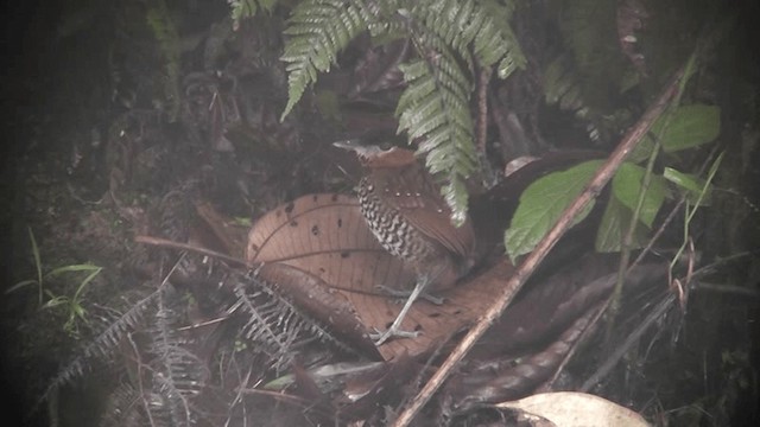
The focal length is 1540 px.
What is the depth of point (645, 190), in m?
1.074
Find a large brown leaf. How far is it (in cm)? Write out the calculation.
Location: (362, 268)
Endpoints: (260, 218), (469, 323)
Size in the image = √((469 − 260)² + (323 − 218)²) = 234 px
Actual size ≈ 16.4 cm
Depth = focal length × actual size ÷ size in the image = 1540 × 16.4 ÷ 234 = 107.9 cm
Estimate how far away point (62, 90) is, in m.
1.084
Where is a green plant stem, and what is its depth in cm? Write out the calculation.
Location: (628, 241)
Endpoints: (605, 341), (666, 113)
Size in the image = √((666 − 605)² + (341 − 113)²) = 236 px
Actual size ≈ 16.6 cm
Depth = focal length × actual size ÷ size in the image = 1540 × 16.6 ÷ 236 = 108.3 cm
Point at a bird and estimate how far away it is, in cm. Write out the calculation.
Location: (410, 223)
Endpoints: (377, 145), (417, 335)
Size in the image = √((417 − 377)² + (335 − 145)²) = 194 px
Actual size ≈ 13.6 cm
Depth = focal length × actual size ÷ size in the image = 1540 × 13.6 ÷ 194 = 108.0 cm
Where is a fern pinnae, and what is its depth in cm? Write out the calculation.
Location: (101, 344)
Endpoints: (32, 410), (158, 293)
Size in the image = √((158 − 32)² + (410 − 293)²) = 172 px
Actual size ≈ 12.2 cm
Depth = focal length × actual size ÷ size in the image = 1540 × 12.2 ÷ 172 = 109.2 cm
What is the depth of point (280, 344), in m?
1.086
